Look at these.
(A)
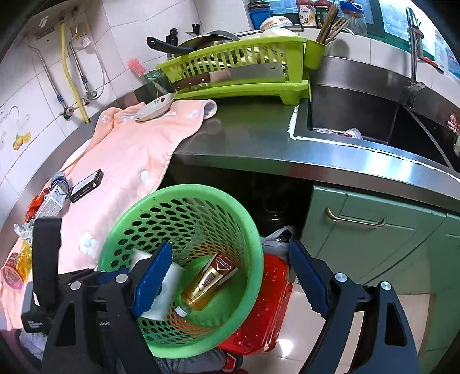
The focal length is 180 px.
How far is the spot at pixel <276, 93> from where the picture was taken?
~36.2 centimeters
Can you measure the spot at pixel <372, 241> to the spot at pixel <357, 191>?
~16.0 centimeters
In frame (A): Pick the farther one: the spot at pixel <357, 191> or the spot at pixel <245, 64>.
The spot at pixel <245, 64>
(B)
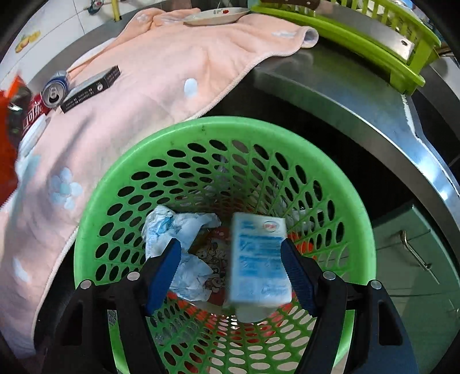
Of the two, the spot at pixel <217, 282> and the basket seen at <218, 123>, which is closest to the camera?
The basket seen at <218, 123>
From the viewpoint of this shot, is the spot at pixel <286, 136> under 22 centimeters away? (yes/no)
Yes
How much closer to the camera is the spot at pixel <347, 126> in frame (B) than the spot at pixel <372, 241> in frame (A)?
14.0 centimeters
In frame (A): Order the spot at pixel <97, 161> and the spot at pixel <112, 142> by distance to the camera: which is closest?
The spot at pixel <97, 161>
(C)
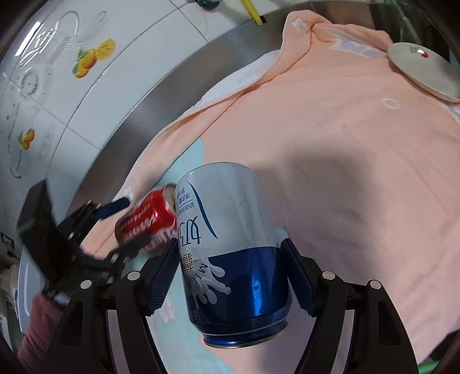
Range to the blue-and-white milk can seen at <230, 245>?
~9.2 centimeters
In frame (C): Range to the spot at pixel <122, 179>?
~36.1 centimeters
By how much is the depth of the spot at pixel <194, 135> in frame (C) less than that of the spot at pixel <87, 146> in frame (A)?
21.9 centimeters
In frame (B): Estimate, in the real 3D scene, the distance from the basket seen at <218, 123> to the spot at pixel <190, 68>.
~8.7 centimeters
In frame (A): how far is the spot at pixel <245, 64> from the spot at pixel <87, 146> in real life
~64.7 centimeters
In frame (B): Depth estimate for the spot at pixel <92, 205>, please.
~13.4 centimeters
